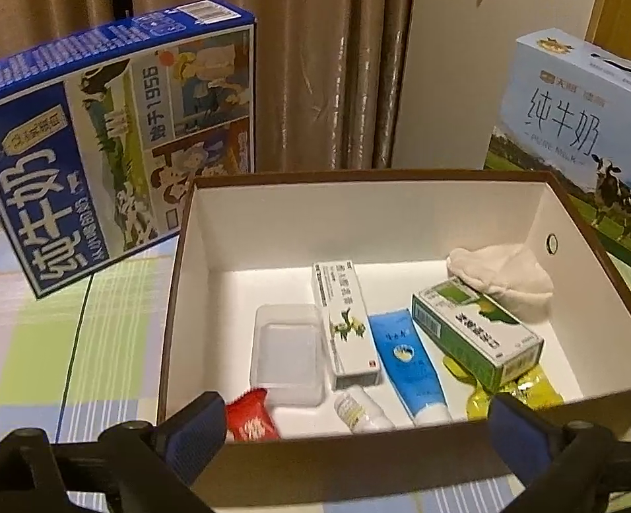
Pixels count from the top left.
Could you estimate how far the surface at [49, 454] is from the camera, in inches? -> I'd estimate 3 in.
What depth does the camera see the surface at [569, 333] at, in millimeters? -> 411 mm or so.
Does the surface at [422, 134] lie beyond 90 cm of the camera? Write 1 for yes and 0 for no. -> 1
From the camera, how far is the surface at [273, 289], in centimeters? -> The surface at [273, 289] sits about 48 cm away.
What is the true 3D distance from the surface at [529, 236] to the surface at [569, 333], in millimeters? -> Close to 122 mm.
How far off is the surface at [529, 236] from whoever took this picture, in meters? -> The camera is 0.49 m from the surface at [529, 236].
